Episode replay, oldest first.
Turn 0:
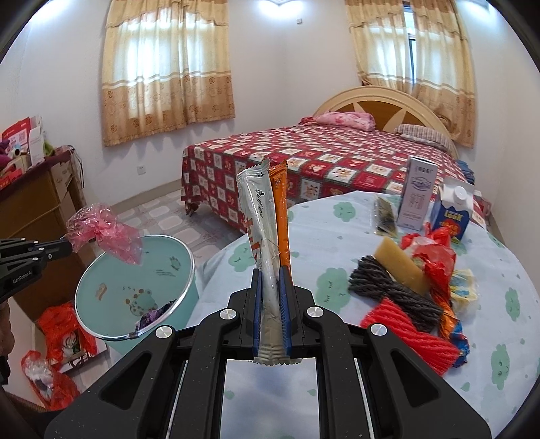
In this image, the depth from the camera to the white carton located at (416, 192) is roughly 0.3 m.
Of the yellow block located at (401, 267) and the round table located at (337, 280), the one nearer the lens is the yellow block.
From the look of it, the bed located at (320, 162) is 0.7 m from the camera.
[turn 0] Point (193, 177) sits 1.4 m from the camera.
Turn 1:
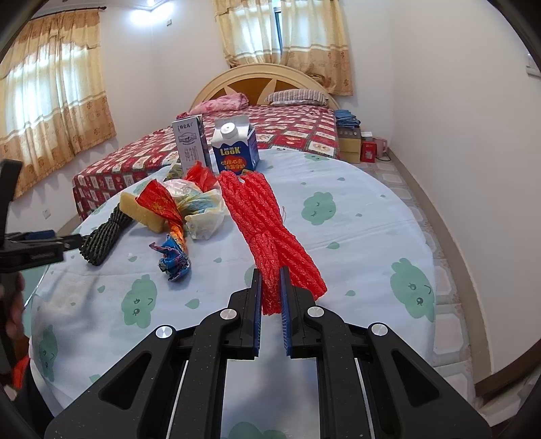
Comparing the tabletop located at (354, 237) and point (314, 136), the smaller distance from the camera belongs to the tabletop located at (354, 237).
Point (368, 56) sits 1.6 m from the camera.
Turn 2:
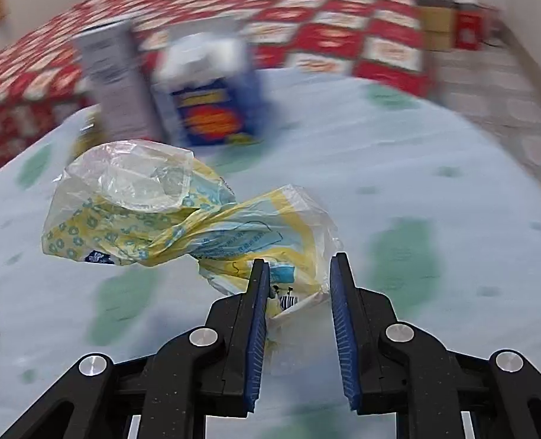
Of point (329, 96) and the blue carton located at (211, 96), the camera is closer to the blue carton located at (211, 96).
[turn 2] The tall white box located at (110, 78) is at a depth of 0.3 m.
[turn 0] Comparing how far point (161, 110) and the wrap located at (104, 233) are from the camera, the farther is point (161, 110).
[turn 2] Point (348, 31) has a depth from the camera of 0.5 m.
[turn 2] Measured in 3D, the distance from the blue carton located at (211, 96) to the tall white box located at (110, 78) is 0.1 m.
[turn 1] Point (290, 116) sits 1.1 m from the camera.
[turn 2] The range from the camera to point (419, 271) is 0.2 m.
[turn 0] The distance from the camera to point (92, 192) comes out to 1.5 m.
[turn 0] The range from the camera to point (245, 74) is 2.2 m.
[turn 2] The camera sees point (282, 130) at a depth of 0.3 m.
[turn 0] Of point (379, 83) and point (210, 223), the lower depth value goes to point (210, 223).
